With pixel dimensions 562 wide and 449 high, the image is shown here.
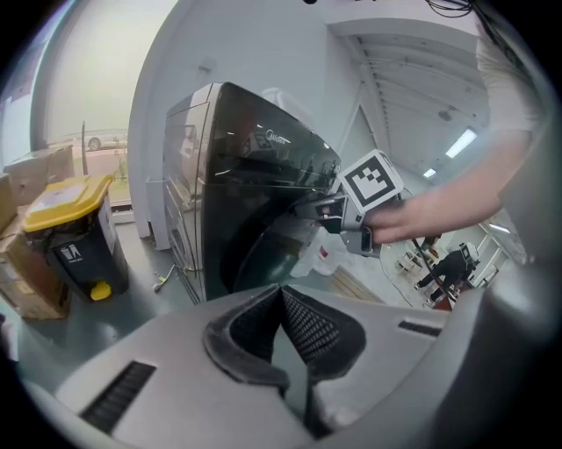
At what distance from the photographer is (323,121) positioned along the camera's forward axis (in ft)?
4.43

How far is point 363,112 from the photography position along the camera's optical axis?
2.04 metres

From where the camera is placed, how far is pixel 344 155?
251.1cm

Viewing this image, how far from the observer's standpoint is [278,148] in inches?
8.49

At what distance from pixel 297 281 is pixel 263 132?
103.9 centimetres

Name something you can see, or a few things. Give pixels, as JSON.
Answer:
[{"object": "bin", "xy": [66, 210]}]

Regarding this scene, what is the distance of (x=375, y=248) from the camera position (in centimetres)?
19.4

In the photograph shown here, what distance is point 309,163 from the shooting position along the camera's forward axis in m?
0.31

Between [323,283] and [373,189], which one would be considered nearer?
[373,189]

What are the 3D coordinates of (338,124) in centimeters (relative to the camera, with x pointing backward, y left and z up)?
(-157.3, -85.1, 138.4)

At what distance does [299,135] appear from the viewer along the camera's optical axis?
0.789ft

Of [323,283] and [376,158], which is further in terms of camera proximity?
[323,283]

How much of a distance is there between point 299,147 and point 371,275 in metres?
2.42

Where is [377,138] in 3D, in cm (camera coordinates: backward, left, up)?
(-308.8, -296.9, 250.8)

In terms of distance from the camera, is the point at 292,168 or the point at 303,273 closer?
the point at 292,168

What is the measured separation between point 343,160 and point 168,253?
3.28m

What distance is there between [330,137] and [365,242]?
6.392 feet

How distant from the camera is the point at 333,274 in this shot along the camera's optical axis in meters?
1.36
